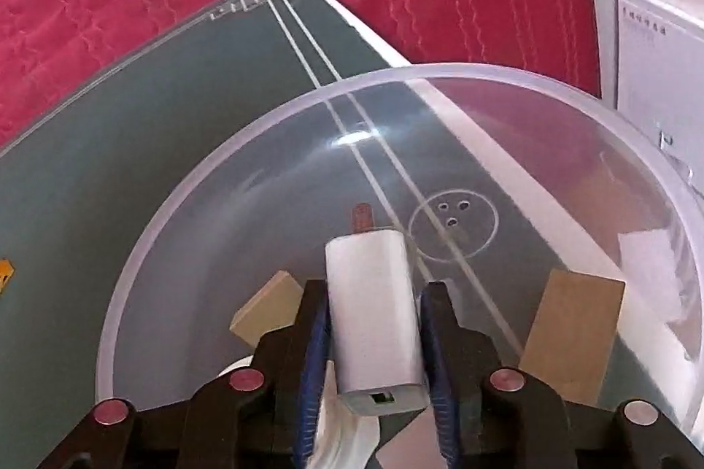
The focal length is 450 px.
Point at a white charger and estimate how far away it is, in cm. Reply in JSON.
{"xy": [368, 270], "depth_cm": 10.8}
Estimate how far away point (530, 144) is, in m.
0.191
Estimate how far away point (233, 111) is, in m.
0.311
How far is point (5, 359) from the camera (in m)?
0.209
